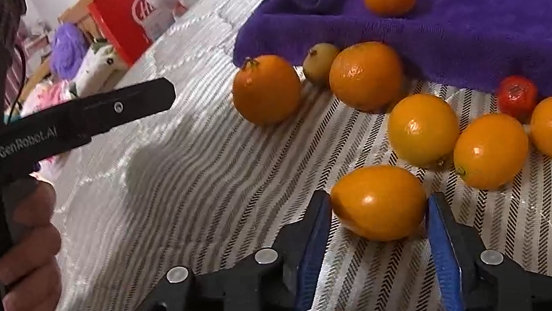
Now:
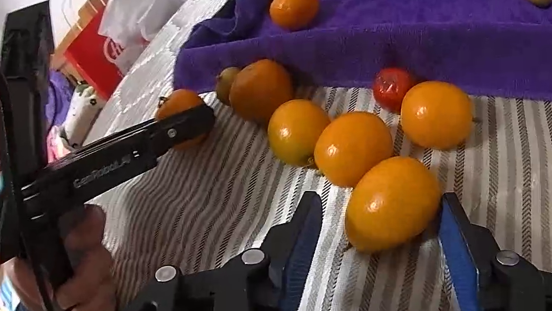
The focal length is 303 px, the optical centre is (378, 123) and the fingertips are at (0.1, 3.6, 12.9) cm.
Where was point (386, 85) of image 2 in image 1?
[514, 92]
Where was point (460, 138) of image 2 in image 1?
out of view
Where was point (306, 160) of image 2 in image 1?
[438, 160]
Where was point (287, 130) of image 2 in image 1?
[417, 126]
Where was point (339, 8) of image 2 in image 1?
[434, 5]
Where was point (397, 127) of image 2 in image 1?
[528, 136]
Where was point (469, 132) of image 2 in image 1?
out of view
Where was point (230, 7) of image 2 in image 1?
out of view
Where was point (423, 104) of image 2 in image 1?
out of view
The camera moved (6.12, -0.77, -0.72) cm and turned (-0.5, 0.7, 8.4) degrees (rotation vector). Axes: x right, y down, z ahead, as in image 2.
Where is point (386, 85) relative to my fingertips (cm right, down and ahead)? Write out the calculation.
In image 1: (514, 92)
Lens distortion: too large to triangulate
Estimated depth ≈ 15.3 cm
Right of the camera = (x - centre x) · depth / focal length = (386 - 378) · 15.3 / 303 = 0.4 cm
Down from the camera = (y - centre y) · depth / focal length = (85 - 123) · 15.3 / 303 = -1.9 cm
Offset = (right, down, depth) - fingertips = (0.4, -1.9, 15.3) - (0.1, 3.6, 12.9) = (0.3, -5.5, 2.4) cm
Between the fingers? no
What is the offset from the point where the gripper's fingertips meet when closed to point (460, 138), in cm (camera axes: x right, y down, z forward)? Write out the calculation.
In image 1: out of view, so can't triangulate
Estimated depth ≈ 13.1 cm
Right of the camera = (x - centre x) · depth / focal length = (460 - 378) · 13.1 / 303 = 3.5 cm
Down from the camera = (y - centre y) · depth / focal length = (138 - 123) · 13.1 / 303 = 0.6 cm
Offset = (right, down, depth) - fingertips = (3.5, 0.6, 13.1) - (0.1, 3.6, 12.9) = (3.4, -3.0, 0.2) cm
Between the fingers? no
